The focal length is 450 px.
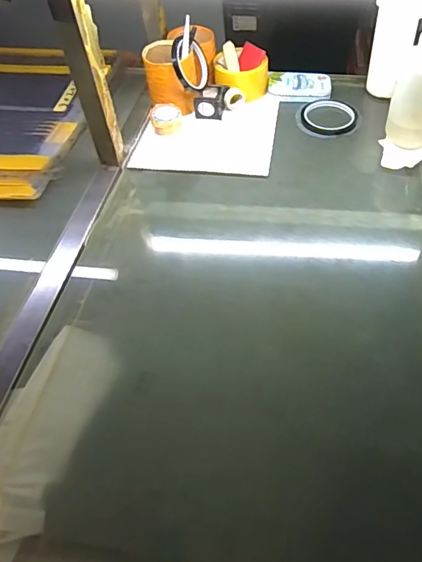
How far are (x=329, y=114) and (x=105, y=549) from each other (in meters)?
0.617

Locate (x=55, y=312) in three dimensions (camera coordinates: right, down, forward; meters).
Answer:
(-0.170, 0.025, 0.547)

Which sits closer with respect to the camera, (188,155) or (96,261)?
(96,261)

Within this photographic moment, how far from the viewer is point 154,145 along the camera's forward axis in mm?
702

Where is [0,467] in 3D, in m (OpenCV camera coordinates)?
(-0.180, 0.152, 0.466)

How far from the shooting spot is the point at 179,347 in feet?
1.682

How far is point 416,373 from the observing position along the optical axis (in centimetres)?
46.0

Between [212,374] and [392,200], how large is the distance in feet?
1.087

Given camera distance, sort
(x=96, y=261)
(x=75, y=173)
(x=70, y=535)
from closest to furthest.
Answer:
(x=70, y=535) → (x=96, y=261) → (x=75, y=173)

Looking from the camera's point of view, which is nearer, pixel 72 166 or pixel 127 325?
pixel 127 325

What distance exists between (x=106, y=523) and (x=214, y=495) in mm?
90

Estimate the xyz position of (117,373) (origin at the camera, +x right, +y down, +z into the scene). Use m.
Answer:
(-0.092, 0.085, 0.506)

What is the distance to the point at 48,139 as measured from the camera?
2.350 ft

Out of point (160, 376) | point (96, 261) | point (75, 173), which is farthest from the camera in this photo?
point (75, 173)

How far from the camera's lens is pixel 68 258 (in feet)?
1.923

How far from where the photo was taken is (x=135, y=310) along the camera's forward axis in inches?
21.22

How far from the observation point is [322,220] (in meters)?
0.579

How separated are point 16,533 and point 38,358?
15.0 cm

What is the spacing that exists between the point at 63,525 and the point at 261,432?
6.98 inches

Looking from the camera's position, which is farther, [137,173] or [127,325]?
[137,173]

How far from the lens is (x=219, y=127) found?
0.727m

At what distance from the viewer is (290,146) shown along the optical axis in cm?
66.7

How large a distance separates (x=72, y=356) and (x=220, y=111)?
1.432 feet
